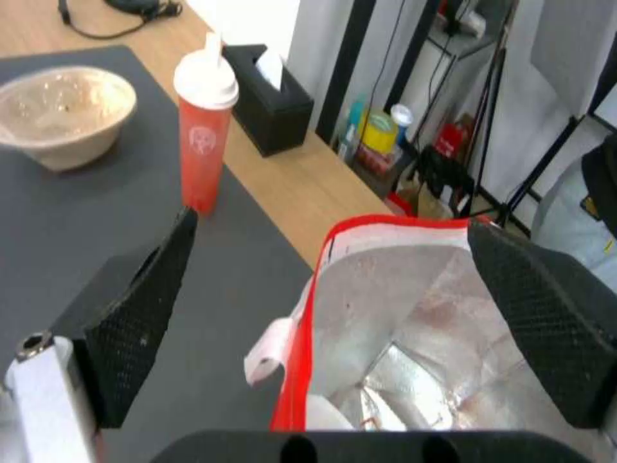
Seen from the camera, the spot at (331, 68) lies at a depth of 95 centimeters.
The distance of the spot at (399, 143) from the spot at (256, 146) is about 56 centimeters.
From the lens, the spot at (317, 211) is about 66 centimeters away.
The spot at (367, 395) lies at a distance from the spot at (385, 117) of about 71 centimeters.
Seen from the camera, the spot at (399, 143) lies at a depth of 106 centimeters.
